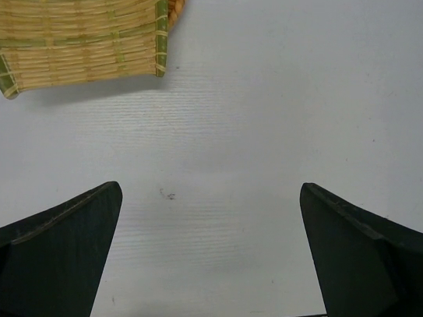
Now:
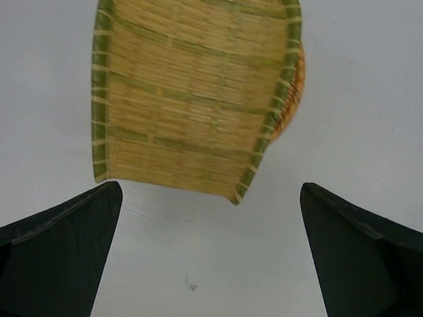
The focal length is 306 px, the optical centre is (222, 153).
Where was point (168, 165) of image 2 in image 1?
[77, 61]
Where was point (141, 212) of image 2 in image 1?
[86, 138]
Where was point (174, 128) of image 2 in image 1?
[71, 27]
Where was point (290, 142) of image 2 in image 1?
[205, 16]
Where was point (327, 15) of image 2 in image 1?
out of view
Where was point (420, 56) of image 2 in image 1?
out of view
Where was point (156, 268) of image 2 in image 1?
[125, 190]
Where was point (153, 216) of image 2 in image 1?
[100, 137]
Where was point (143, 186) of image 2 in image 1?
[78, 112]
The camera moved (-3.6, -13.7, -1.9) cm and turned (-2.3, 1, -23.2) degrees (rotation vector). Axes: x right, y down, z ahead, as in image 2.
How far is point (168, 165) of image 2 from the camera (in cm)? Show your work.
Same point in image 1: (77, 61)
Lens distortion: small
Without the rotation = (77, 61) rotated by (2.3, -1, 23.2) degrees = (120, -5)
Shift in y = -5 - 165 = -170 px
Pixels from centre = -5 - 153 = -158 px
Depth = (focal length × move down - pixels from centre × move ahead) / shift = (306 × (-13.7) - (-158) × (-1.9)) / (-170) = (-4192.2 - 300.2) / (-170) = -4492.4 / (-170) = 26.4 cm
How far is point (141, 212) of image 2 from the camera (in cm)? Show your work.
Same point in image 1: (86, 138)
Lens distortion: small
Without the rotation = (86, 138) rotated by (2.3, -1, 23.2) degrees = (98, 72)
Shift in y = 72 - 212 = -140 px
Pixels from centre = 72 - 153 = -81 px
Depth = (focal length × move down - pixels from centre × move ahead) / shift = (306 × (-13.7) - (-81) × (-1.9)) / (-140) = (-4192.2 - 153.9) / (-140) = -4346.1 / (-140) = 31.0 cm
